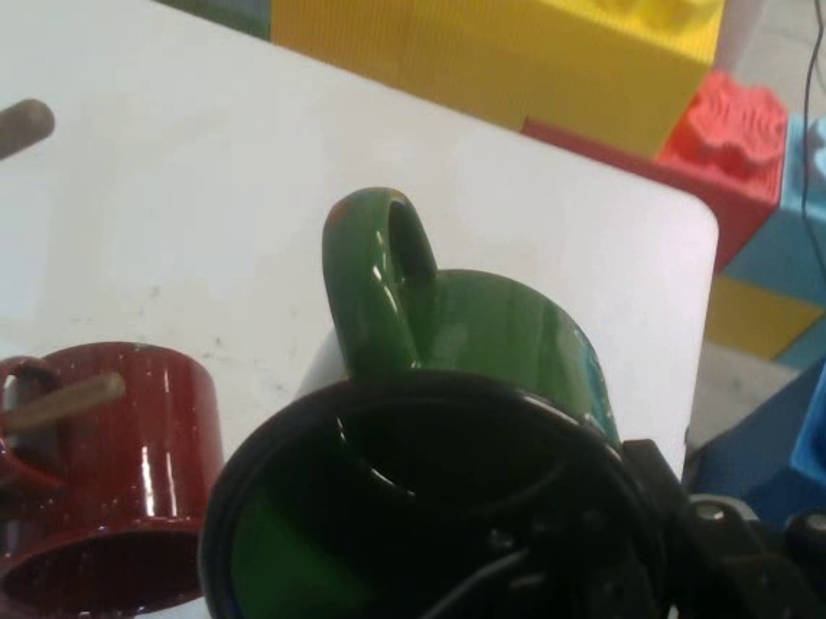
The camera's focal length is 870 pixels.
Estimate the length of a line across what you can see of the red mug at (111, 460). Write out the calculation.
Physical size ≈ 12.2 cm
Opposite edges: (111, 342), (111, 616)
Apparent size = 616 - 342 = 274 px
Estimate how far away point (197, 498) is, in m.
0.348
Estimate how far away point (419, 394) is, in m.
0.142
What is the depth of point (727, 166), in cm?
99.8
